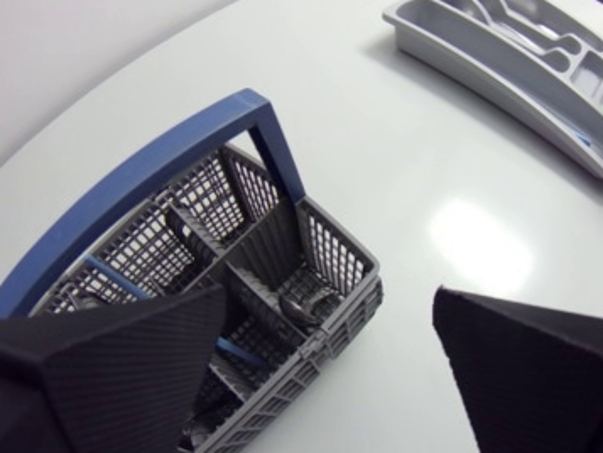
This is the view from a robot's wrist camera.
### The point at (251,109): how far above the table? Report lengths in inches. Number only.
8.2

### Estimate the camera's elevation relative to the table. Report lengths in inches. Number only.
12.7

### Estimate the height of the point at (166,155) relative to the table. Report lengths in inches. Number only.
8.5

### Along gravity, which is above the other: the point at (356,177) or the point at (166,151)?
point at (166,151)

